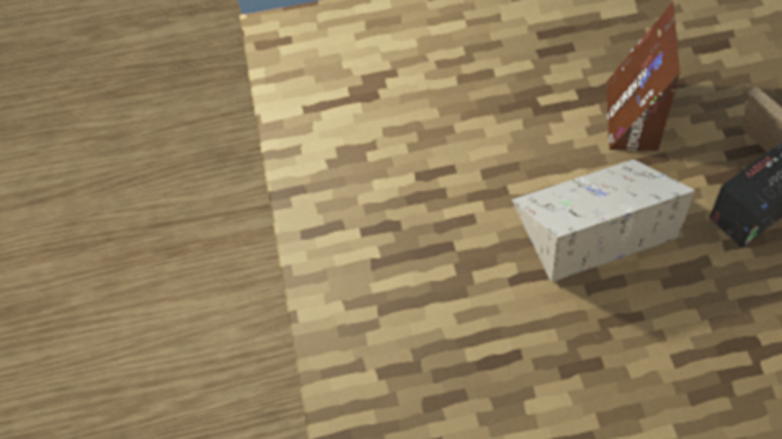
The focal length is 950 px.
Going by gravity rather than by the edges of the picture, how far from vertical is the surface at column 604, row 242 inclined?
0 degrees

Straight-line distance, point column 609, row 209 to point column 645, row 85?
15.7 centimeters

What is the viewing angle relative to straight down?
32 degrees

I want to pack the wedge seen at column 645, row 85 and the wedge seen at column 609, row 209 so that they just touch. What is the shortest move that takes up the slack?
1.2 centimeters

